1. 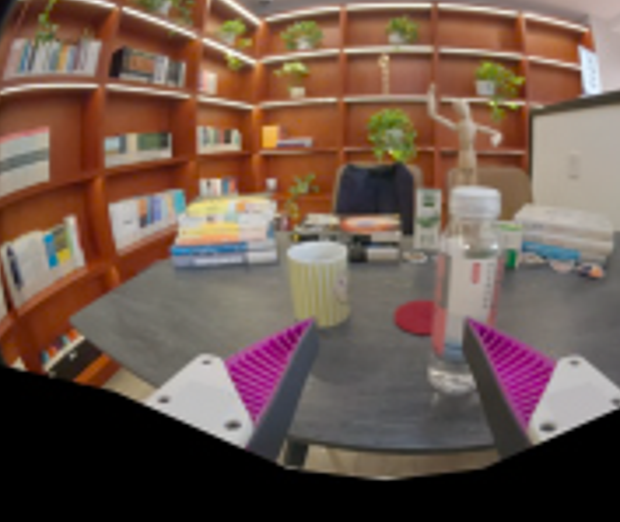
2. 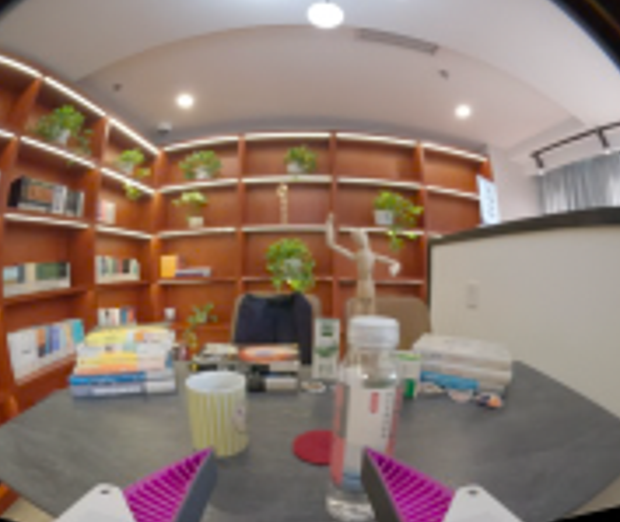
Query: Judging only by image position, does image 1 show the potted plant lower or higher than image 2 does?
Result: Higher
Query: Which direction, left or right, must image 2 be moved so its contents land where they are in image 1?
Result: Right
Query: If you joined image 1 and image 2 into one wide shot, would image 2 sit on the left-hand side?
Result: No
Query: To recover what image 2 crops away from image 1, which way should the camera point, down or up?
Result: Down
